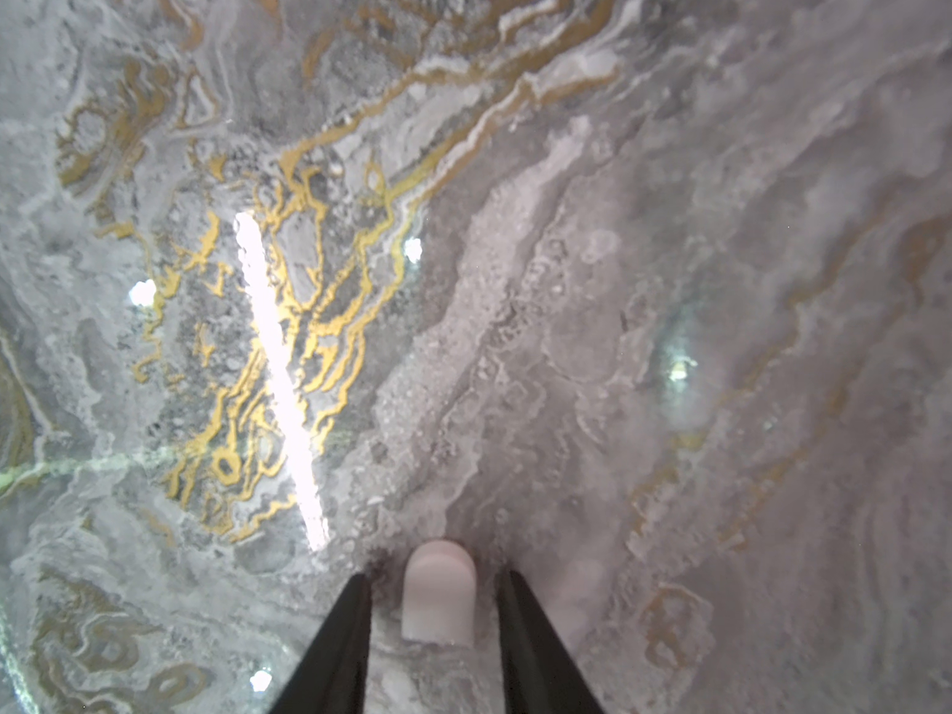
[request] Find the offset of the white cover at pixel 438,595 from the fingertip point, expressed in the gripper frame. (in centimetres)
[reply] 0.1 centimetres to the right; 0.5 centimetres up; 0.3 centimetres back
